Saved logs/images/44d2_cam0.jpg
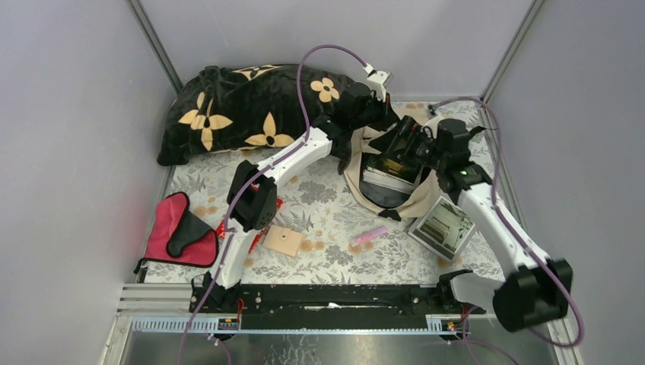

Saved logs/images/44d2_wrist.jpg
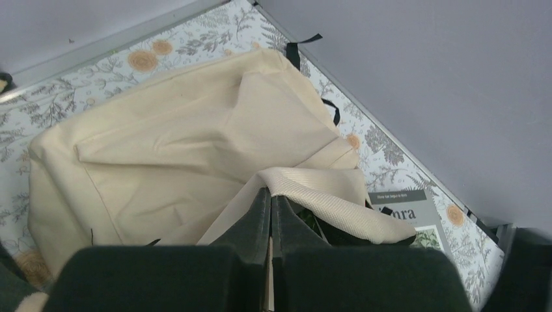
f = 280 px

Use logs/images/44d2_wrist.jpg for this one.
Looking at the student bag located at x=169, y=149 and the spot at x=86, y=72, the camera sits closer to the student bag located at x=169, y=149.
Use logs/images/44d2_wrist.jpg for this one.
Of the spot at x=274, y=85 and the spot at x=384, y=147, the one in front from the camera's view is the spot at x=274, y=85.
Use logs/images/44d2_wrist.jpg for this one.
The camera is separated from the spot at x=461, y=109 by 49.9 centimeters.
